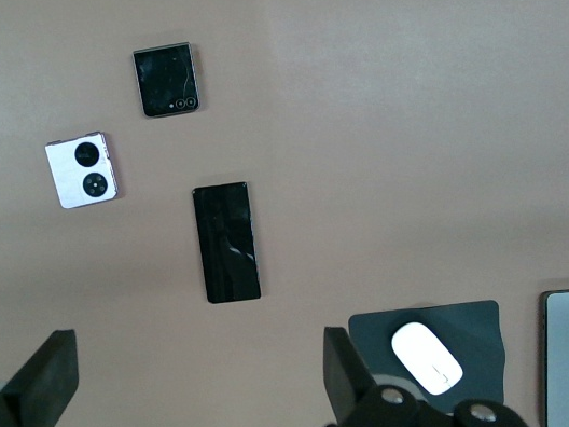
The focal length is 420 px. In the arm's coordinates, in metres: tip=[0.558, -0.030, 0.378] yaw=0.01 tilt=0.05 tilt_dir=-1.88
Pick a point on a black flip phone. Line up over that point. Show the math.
Black flip phone: at (221, 206)
Going straight down, the gripper lands at: (225, 186)
Offset right in the image ≈ -0.005 m
Offset up in the image ≈ -0.027 m
Image right, in the arm's axes = (cos(yaw), sin(yaw)) = (cos(0.01), sin(0.01)) = (1.000, 0.010)
Image up, in the arm's axes = (-sin(yaw), cos(yaw)) = (-0.010, 1.000)
Move = offset right · image right + offset up · image up = -0.005 · (1.000, 0.010) + (-0.027) · (-0.010, 1.000) = (-0.005, -0.027) m
Goal = tip + move = (0.558, -0.030) + (-0.005, -0.027) = (0.553, -0.057) m
Length of the move = √((-0.005)² + (-0.027)²) = 0.027 m
Lined up already (within 0.02 m)? 0.027 ≥ 0.02, so no
